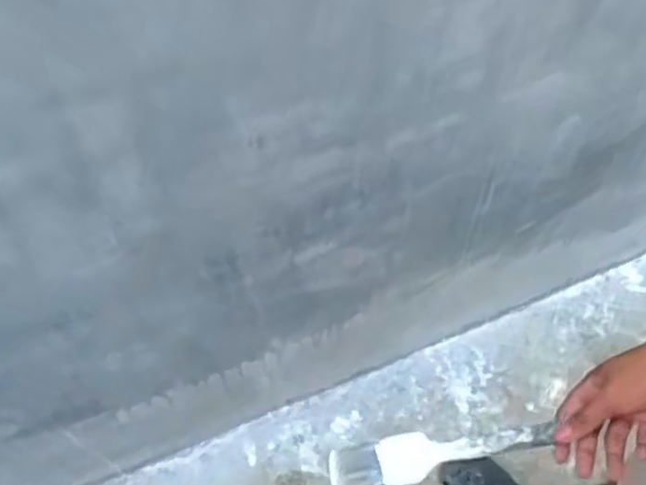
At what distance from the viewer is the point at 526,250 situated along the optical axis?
49.19 inches

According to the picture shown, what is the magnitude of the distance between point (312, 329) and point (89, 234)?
493mm

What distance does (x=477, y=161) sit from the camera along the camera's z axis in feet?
2.904

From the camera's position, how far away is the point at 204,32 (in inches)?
21.15

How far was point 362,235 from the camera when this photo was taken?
36.45 inches

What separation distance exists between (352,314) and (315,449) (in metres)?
0.351

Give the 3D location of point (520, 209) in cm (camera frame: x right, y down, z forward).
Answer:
(29.3, -4.9, 108.9)

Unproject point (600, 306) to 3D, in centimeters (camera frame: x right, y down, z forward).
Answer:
(58.4, 13.3, 152.7)

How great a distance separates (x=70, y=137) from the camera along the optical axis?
57.9 cm

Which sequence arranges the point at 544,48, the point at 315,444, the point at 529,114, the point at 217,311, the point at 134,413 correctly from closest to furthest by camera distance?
the point at 544,48
the point at 529,114
the point at 217,311
the point at 134,413
the point at 315,444

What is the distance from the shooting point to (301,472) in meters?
1.330

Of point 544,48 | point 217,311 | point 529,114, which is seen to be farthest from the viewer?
point 217,311

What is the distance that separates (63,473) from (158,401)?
230 millimetres

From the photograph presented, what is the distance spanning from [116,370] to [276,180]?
0.370m

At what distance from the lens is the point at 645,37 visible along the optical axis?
0.815m

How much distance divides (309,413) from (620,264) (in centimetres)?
72.2

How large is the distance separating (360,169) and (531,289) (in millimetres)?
744

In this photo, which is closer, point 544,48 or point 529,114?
point 544,48

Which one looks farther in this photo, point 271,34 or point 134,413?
point 134,413

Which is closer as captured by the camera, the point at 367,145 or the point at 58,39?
the point at 58,39

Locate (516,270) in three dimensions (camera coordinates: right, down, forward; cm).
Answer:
(34.8, 5.0, 131.6)

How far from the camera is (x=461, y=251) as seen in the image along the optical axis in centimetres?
111.5

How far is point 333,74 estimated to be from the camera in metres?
0.655
